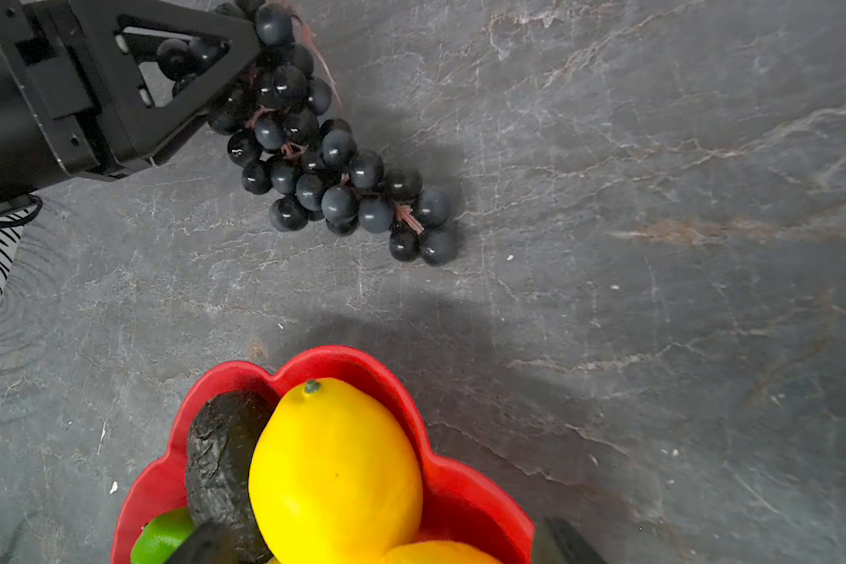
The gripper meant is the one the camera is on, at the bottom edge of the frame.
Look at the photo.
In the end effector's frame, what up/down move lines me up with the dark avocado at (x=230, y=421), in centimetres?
Move 5.0 cm down.

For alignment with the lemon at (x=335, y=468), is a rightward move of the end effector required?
No

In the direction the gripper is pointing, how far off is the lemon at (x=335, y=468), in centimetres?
5.2 cm.

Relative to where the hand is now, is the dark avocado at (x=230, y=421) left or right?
left

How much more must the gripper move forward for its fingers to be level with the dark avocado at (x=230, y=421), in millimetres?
About 89 mm, forward only.

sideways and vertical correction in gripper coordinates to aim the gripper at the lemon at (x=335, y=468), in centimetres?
Shift 1.8 cm left and 3.6 cm down.

